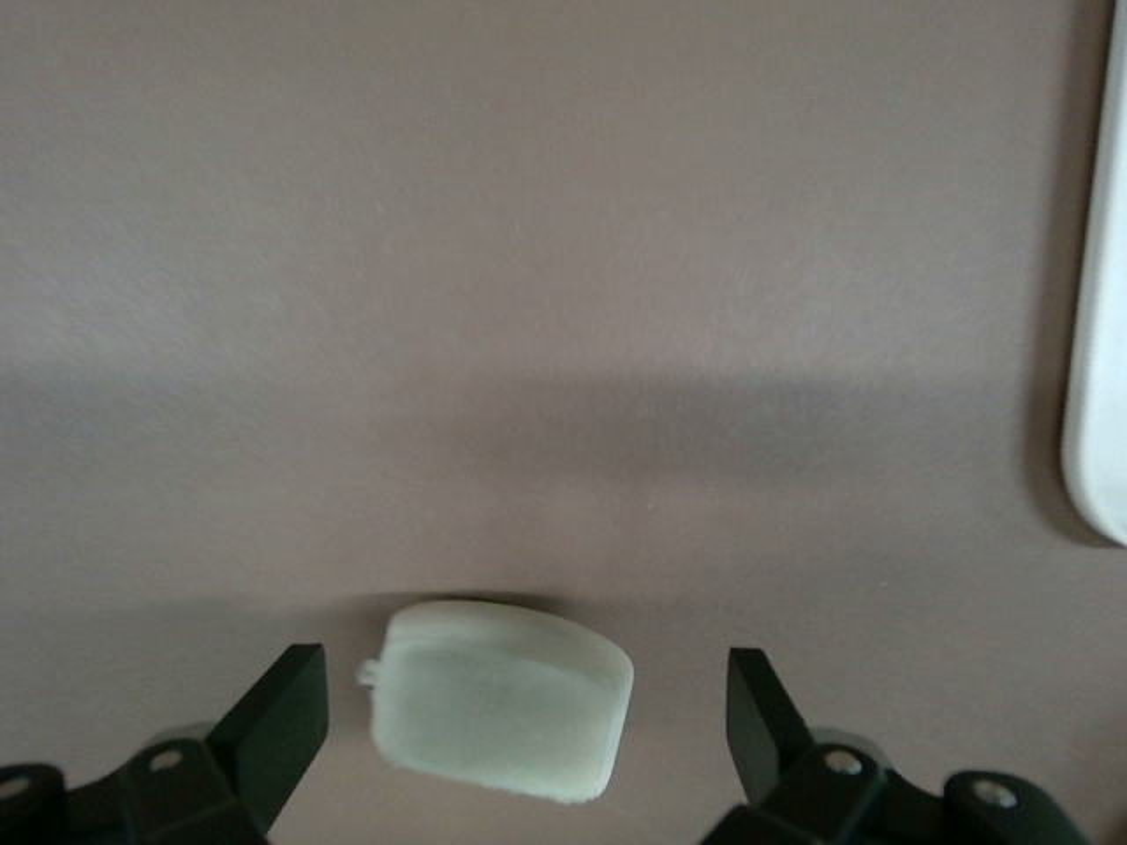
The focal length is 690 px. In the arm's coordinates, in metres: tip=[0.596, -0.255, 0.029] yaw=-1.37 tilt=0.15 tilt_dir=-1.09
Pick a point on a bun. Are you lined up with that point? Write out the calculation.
Bun: pixel (506, 701)
Going straight down, the gripper lands at: (520, 661)
Offset right in the picture ~ -0.004 m
Offset up in the picture ~ -0.009 m
Picture right, in the arm's axes = (cos(yaw), sin(yaw)) = (cos(-1.37), sin(-1.37)) = (0.199, -0.980)
Picture up, in the arm's axes = (-sin(yaw), cos(yaw)) = (0.980, 0.199)
Move = offset right * picture right + offset up * picture up = -0.004 * (0.199, -0.980) + (-0.009) * (0.980, 0.199) = (-0.010, 0.002) m
Target = tip + move = (0.596, -0.255) + (-0.010, 0.002) = (0.586, -0.253) m
Distance to move = sqrt((-0.010)**2 + 0.002**2) = 0.010 m
Lined up (within 0.02 m)? 0.010 < 0.02, so yes
